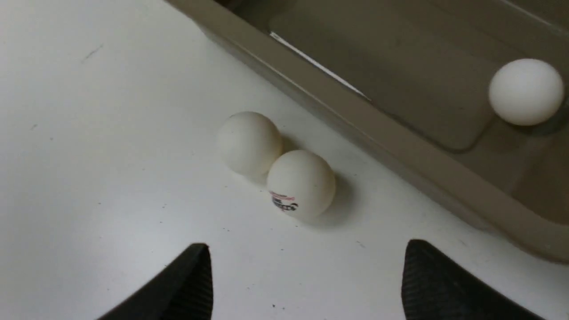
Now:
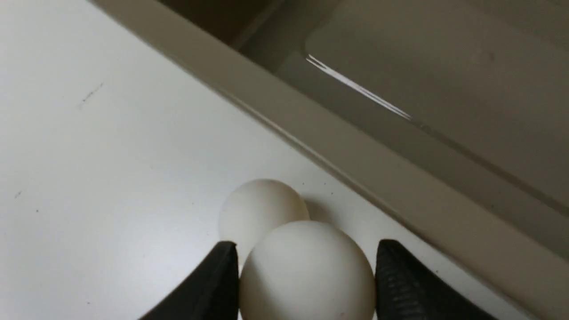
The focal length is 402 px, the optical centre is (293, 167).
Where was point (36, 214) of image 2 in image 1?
[48, 142]
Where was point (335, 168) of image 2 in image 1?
[293, 75]
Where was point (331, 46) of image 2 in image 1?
[288, 27]
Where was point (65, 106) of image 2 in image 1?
[70, 61]
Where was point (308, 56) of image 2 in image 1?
[271, 32]
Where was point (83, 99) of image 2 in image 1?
[86, 56]
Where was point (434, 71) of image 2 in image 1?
[361, 48]
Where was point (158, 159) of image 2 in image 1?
[151, 103]
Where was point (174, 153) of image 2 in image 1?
[164, 99]
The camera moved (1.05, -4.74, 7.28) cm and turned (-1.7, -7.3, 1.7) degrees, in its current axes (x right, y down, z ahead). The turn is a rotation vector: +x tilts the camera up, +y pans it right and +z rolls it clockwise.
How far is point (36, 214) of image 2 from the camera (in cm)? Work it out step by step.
Same point in image 1: (48, 142)
Lens distortion: small
With the camera's turn undone = (48, 142) rotated by (1.7, 7.3, -1.7) degrees = (112, 138)
Shift in x = 112 − 36 = 76 px
Pixels from centre = 112 − 293 = -181 px
Depth = (focal length × move right − pixels from centre × move ahead) ÷ shift = (402 × 1.05 − (-181) × 7.28) ÷ 76 = (422.1 − (-1317.68)) ÷ 76 = 1739.78 ÷ 76 = 22.9 cm
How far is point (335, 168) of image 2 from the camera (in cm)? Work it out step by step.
Same point in image 1: (293, 75)
Lens distortion: small
With the camera's turn undone = (293, 75) rotated by (1.7, 7.3, -1.7) degrees = (342, 61)
Shift in y = 61 − 168 = -107 px
Pixels from centre = 61 − 167 = -106 px
Depth = (focal length × move down − pixels from centre × move ahead) ÷ shift = (402 × (-4.74) − (-106) × 7.28) ÷ (-107) = (-1905.48 − (-771.68)) ÷ (-107) = -1133.8 ÷ (-107) = 10.6 cm
